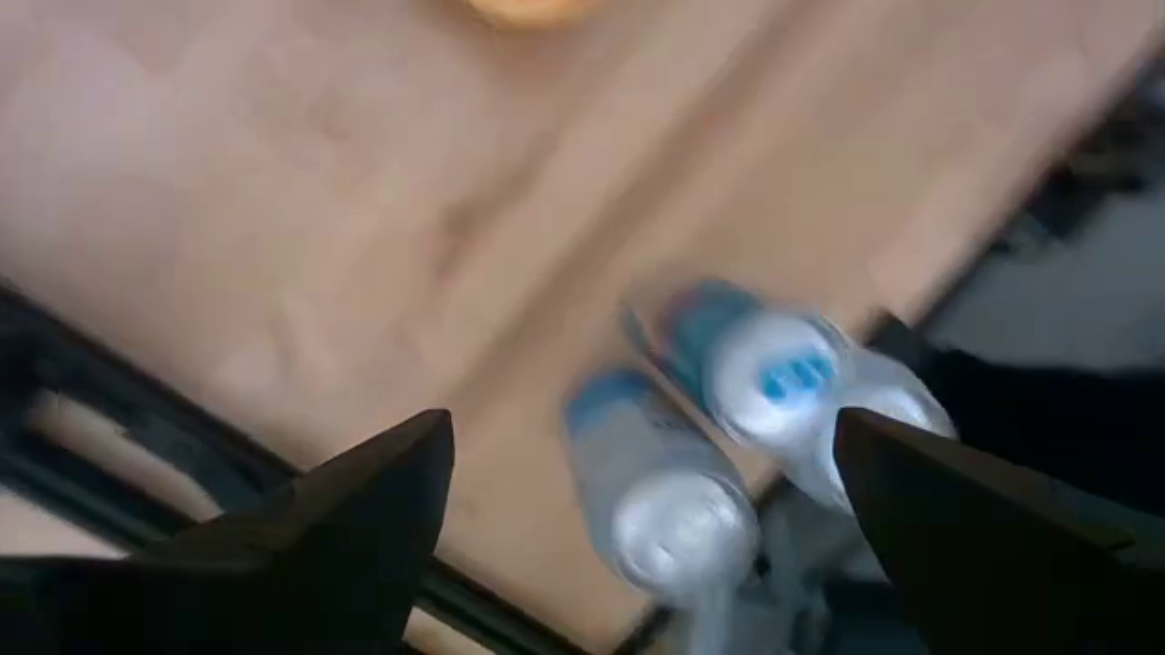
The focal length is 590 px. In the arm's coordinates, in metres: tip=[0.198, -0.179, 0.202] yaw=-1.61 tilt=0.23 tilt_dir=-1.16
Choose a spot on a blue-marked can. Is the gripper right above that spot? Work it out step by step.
Blue-marked can: pixel (774, 372)
Where the gripper would land: (524, 274)
Gap right in the picture ≈ 0.070 m
Gap up in the picture ≈ -0.017 m
Picture right, in the arm's axes = (cos(yaw), sin(yaw)) = (cos(-1.61), sin(-1.61)) = (-0.039, -0.999)
Picture up, in the arm's axes = (-sin(yaw), cos(yaw)) = (0.999, -0.039)
Move = gap right × picture right + gap up × picture up = 0.070 × (-0.039, -0.999) + (-0.017) × (0.999, -0.039) = (-0.020, -0.069) m
Target = tip + move = (0.198, -0.179) + (-0.020, -0.069) = (0.178, -0.248) m
Length of the move = √((-0.020)² + (-0.069)²) = 0.072 m
Lined up (within 0.02 m)? 0.072 ≥ 0.02, so no
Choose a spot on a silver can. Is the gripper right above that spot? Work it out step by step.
Silver can: pixel (665, 519)
Where the gripper would land: (524, 274)
Gap right in the picture ≈ 0.035 m
Gap up in the picture ≈ -0.072 m
Picture right, in the arm's axes = (cos(yaw), sin(yaw)) = (cos(-1.61), sin(-1.61)) = (-0.039, -0.999)
Picture up, in the arm's axes = (-sin(yaw), cos(yaw)) = (0.999, -0.039)
Move = gap right × picture right + gap up × picture up = 0.035 × (-0.039, -0.999) + (-0.072) × (0.999, -0.039) = (-0.073, -0.032) m
Target = tip + move = (0.198, -0.179) + (-0.073, -0.032) = (0.125, -0.211) m
Length of the move = √((-0.073)² + (-0.032)²) = 0.080 m
Lined up (within 0.02 m)? 0.080 ≥ 0.02, so no
